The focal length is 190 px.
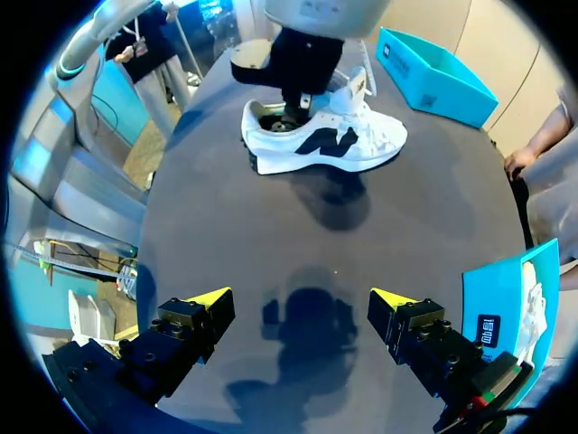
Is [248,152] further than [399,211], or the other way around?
[248,152]

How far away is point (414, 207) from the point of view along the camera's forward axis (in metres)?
0.29

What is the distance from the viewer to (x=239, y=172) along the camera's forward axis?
0.33 metres

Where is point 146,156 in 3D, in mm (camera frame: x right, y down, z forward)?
(-1622, -687, 1408)

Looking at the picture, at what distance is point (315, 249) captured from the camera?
0.28 metres

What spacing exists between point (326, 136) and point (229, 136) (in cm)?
22.9

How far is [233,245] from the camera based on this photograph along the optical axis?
0.29 metres

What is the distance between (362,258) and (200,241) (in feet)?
0.87

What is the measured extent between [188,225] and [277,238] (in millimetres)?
172

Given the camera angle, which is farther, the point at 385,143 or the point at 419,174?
the point at 419,174

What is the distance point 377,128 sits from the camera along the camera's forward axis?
0.27 m

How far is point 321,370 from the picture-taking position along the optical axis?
0.22 meters

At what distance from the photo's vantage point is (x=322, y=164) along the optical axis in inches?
12.74

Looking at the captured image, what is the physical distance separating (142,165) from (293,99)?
2.06 metres

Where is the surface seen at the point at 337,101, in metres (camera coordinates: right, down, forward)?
(0.047, -0.159, 0.211)

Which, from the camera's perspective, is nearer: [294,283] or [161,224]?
[294,283]

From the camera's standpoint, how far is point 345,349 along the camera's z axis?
23.0 centimetres

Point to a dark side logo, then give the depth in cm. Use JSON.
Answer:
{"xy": [334, 146], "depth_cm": 26.8}
